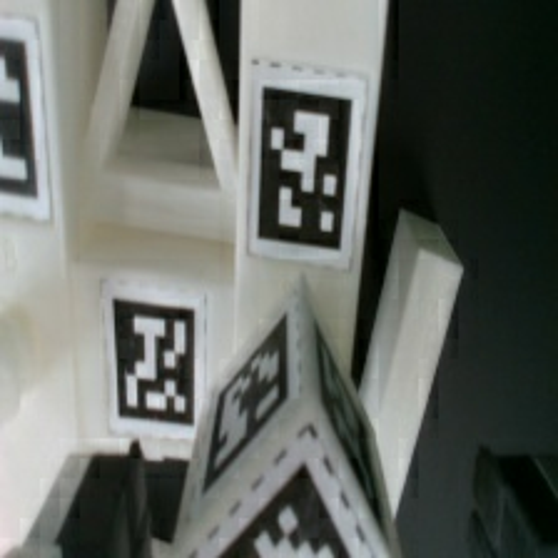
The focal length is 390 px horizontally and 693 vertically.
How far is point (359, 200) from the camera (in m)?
0.09
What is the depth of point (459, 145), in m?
0.19
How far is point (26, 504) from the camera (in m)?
0.11
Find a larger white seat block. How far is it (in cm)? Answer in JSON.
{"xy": [422, 275], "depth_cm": 17.0}
